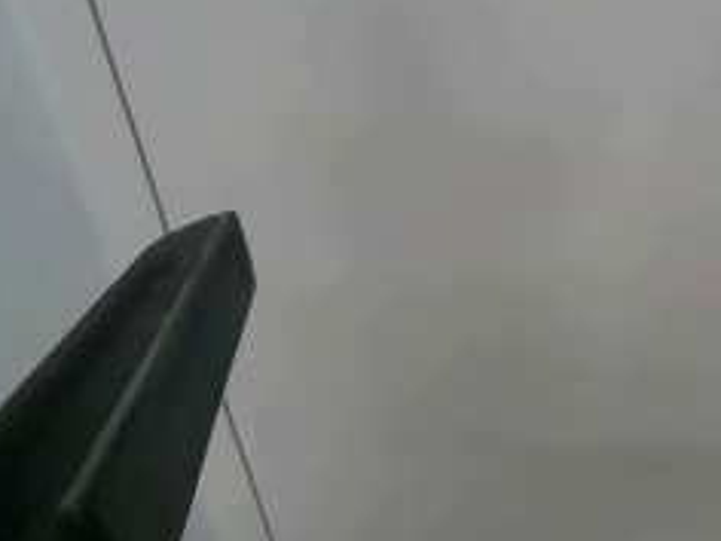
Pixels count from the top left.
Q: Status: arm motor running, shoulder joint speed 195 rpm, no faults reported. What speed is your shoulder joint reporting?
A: My shoulder joint is reporting a speed of 195 rpm.
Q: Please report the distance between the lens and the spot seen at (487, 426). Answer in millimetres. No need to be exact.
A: 590
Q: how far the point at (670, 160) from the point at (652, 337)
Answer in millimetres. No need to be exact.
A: 120
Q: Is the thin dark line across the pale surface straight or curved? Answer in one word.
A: Straight
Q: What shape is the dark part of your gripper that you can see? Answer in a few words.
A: Long, tapering to a blunt tip
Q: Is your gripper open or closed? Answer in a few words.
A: Can't tell from this view
